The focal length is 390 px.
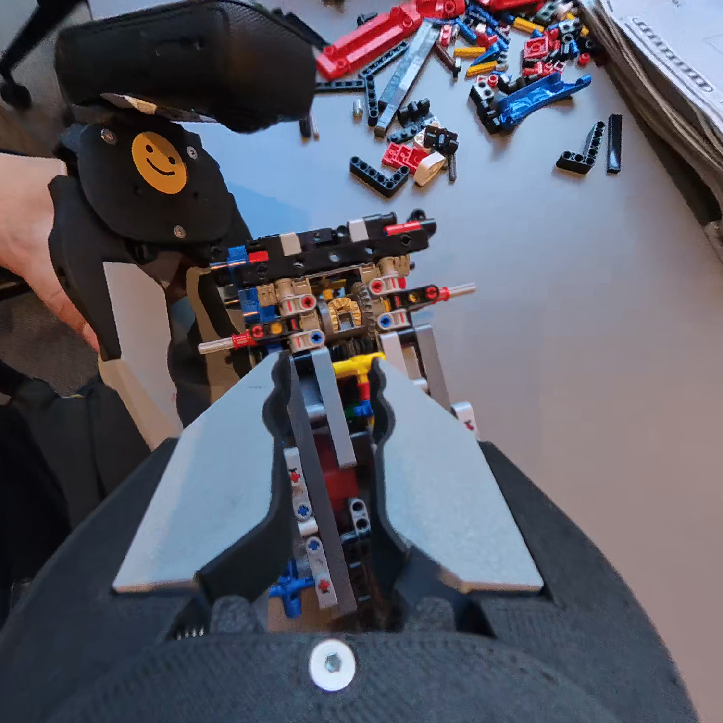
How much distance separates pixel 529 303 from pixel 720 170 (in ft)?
0.45

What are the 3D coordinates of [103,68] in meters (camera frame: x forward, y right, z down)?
(0.149, -0.098, -0.109)

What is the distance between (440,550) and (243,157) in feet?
1.04

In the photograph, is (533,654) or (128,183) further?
(128,183)

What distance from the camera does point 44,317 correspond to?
0.98 meters

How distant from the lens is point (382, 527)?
71 mm

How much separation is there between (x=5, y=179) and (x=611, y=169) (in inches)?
14.74

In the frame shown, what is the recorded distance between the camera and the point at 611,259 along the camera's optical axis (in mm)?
286

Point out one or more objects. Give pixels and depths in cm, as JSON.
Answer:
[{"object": "half-built Lego Technic chassis", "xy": [336, 287], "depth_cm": 18.4}, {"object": "grey worktop", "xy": [593, 362], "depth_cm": 26.3}, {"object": "open instruction booklet", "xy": [693, 87], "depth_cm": 28.9}]

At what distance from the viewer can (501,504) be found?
0.256 ft

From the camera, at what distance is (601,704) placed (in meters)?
0.05

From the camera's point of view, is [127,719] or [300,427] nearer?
[127,719]

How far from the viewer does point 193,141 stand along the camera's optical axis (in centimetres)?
20.0

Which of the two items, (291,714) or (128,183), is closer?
(291,714)

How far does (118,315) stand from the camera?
0.527 feet

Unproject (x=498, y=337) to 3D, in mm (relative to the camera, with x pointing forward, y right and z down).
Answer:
(266, 88, -13)

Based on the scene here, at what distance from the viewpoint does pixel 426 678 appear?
0.05 meters

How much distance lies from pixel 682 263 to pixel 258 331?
28.9cm
